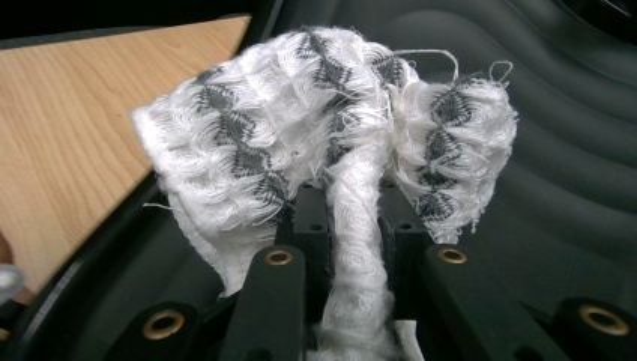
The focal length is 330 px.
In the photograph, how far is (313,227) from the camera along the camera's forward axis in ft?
0.262

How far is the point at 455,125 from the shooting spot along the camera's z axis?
103 millimetres

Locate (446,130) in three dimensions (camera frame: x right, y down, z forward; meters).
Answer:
(0.041, -0.016, 0.103)

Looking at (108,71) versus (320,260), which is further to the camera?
(108,71)

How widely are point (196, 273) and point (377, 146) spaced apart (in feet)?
0.617

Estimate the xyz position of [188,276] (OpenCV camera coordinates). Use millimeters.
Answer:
(-92, 68, 230)

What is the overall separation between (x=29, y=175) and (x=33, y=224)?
45mm

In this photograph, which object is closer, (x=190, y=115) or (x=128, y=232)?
(x=190, y=115)

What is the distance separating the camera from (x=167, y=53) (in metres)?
0.370

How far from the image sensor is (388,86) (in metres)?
0.110

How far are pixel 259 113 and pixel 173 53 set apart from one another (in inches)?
13.32

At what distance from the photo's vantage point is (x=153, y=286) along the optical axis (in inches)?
8.72

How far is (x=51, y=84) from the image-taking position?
300mm

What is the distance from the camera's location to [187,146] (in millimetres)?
97

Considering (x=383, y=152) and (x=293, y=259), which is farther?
(x=383, y=152)

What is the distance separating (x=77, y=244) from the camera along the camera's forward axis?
226 millimetres

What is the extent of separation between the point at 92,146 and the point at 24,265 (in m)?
0.105
